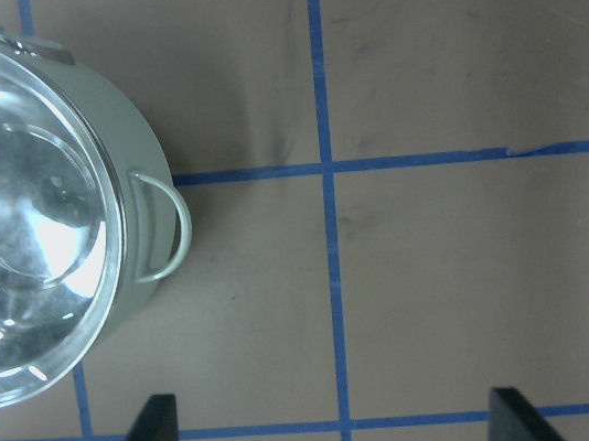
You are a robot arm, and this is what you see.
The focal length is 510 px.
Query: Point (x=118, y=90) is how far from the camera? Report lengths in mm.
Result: 393
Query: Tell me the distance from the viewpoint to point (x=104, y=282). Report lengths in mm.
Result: 321
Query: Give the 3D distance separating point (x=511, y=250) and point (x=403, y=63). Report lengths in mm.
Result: 187
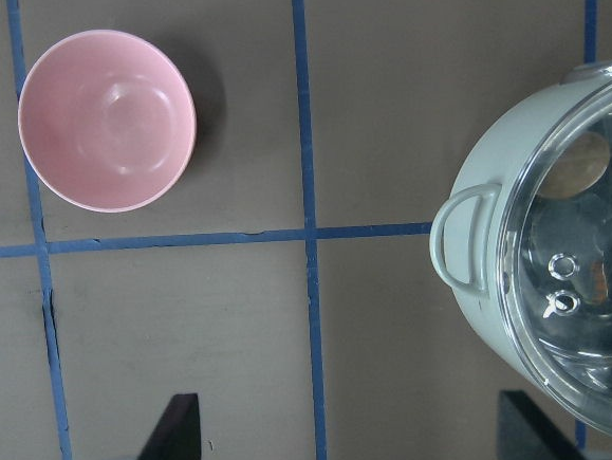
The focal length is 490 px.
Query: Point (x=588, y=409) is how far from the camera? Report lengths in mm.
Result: 311
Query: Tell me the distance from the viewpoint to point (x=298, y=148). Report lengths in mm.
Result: 419
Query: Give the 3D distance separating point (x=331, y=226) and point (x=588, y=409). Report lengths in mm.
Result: 229
